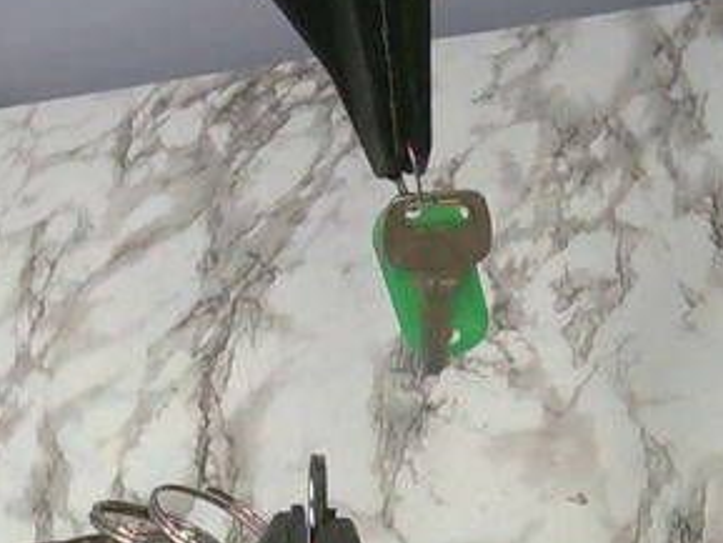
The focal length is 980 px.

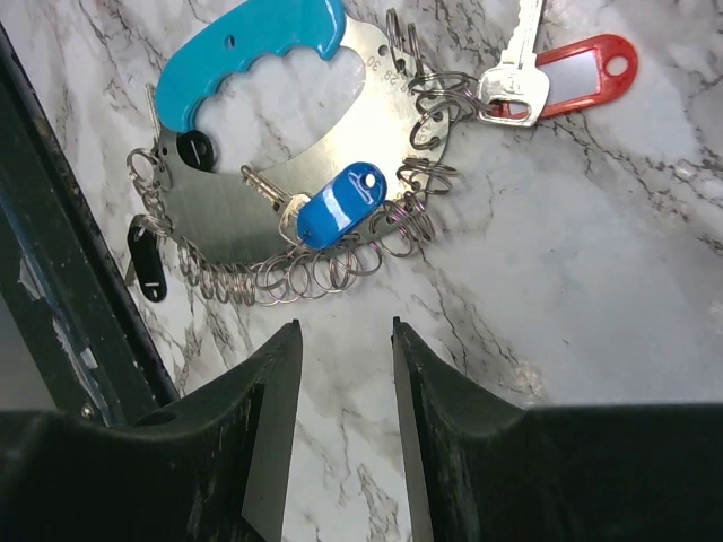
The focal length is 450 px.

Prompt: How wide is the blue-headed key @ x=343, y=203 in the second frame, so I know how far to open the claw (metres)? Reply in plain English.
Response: Width-wise, the blue-headed key @ x=343, y=203 in the second frame comes in at 0.023 metres.

